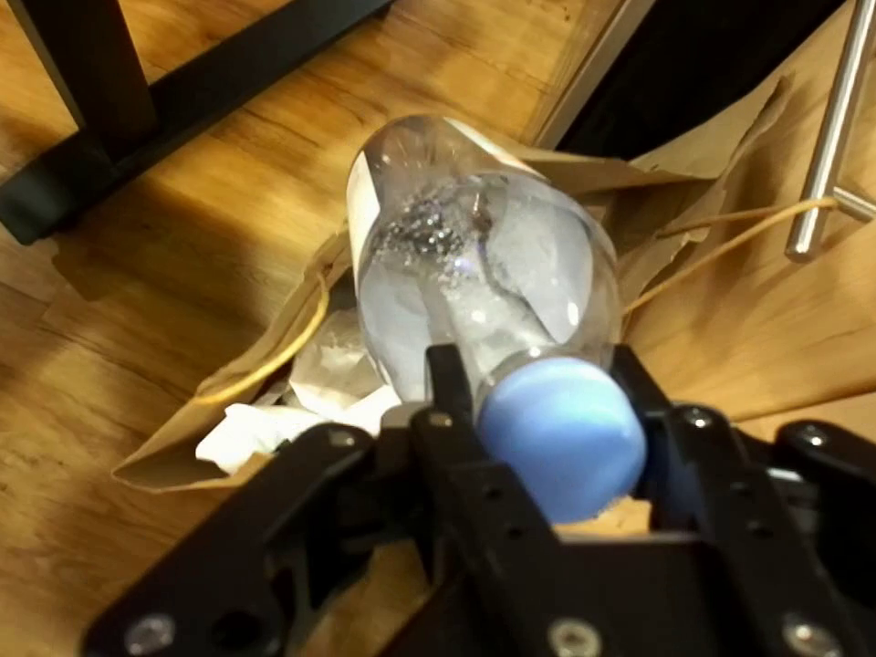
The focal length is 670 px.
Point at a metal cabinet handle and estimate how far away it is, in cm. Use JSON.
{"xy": [860, 206], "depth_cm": 28.5}
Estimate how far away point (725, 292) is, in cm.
38.2
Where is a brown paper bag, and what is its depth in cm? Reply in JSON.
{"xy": [698, 170], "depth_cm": 39.4}
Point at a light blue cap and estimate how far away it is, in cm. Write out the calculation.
Position in the image: (560, 427)
Opposite edges: (513, 372), (621, 496)
Apparent size = sqrt((621 - 513)^2 + (496 - 372)^2) = 164 px
Actual size ≈ 3.4 cm
Distance from the camera = focal length * actual size / apparent size = 670 * 3.4 / 164 = 13.9 cm
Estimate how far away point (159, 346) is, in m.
0.854
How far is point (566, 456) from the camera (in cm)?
13.6
